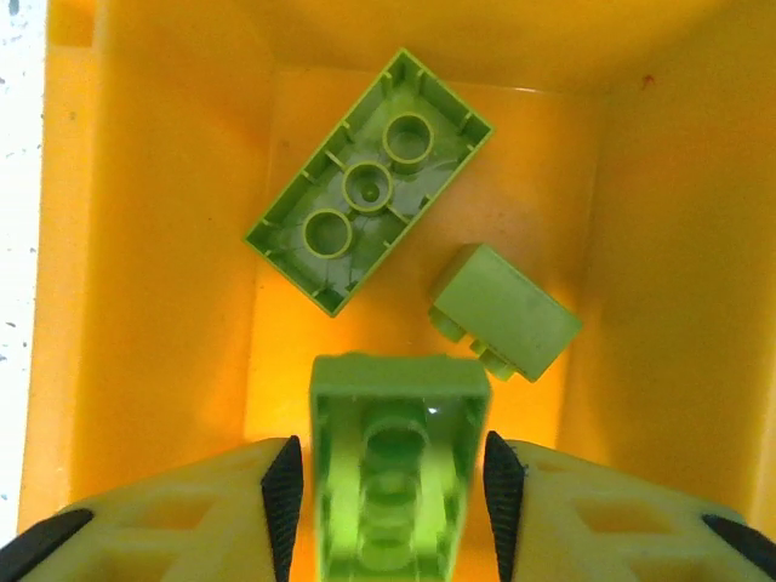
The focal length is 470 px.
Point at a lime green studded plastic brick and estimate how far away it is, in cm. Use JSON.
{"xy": [376, 175], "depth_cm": 12.2}
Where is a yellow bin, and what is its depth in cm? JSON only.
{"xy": [621, 182], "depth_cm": 12.0}
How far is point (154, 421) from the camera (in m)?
0.093
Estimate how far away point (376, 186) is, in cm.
12.3
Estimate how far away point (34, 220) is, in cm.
14.8
